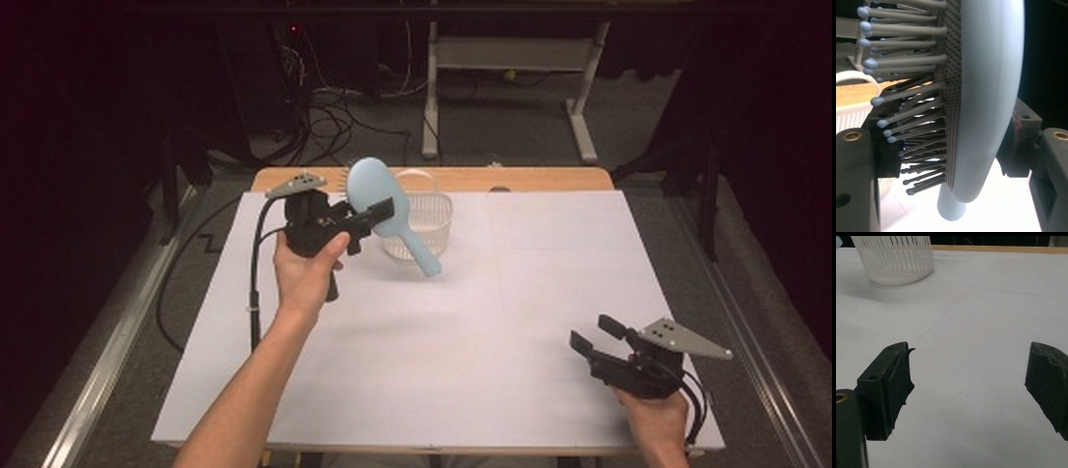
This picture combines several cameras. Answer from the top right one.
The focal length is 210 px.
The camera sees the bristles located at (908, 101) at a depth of 8.2 centimeters.
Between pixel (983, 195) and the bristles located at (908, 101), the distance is 32.9 centimeters.
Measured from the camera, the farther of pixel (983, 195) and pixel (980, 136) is pixel (983, 195).
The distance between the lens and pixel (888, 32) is 6.6 centimeters.
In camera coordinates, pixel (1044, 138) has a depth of 8.2 centimeters.
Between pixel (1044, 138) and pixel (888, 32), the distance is 6.7 centimeters.
